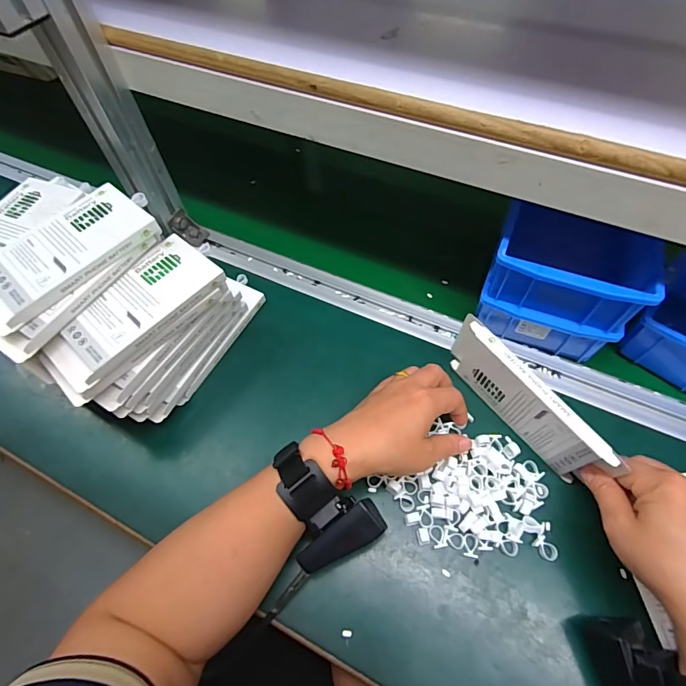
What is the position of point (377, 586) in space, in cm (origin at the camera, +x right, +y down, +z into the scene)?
(2.8, 19.9, 33.6)

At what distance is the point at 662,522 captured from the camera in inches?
10.95

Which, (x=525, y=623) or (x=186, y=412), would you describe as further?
(x=186, y=412)

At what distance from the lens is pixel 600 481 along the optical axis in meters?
0.332

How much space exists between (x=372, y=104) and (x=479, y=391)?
272 millimetres

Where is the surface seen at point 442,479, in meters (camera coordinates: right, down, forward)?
(0.088, 0.122, 0.366)

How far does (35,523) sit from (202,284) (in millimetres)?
1025

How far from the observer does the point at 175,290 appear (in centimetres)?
35.6

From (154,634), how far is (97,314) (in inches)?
9.66

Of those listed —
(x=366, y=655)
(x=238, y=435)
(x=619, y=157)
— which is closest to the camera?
(x=619, y=157)

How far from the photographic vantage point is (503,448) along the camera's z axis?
38.0cm

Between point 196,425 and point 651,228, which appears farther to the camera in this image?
point 196,425

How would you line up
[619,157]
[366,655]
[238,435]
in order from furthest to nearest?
[238,435] > [366,655] > [619,157]

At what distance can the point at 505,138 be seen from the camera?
0.931 feet

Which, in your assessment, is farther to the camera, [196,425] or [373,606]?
[196,425]

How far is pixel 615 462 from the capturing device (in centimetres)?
30.5

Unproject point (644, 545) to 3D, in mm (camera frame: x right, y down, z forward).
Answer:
(206, 138, 280)

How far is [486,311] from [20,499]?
118.9cm

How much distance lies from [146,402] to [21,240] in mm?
175

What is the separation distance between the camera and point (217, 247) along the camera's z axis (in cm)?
53.1

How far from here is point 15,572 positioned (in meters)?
0.964

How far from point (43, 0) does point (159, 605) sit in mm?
457

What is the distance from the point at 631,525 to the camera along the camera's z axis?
290 mm
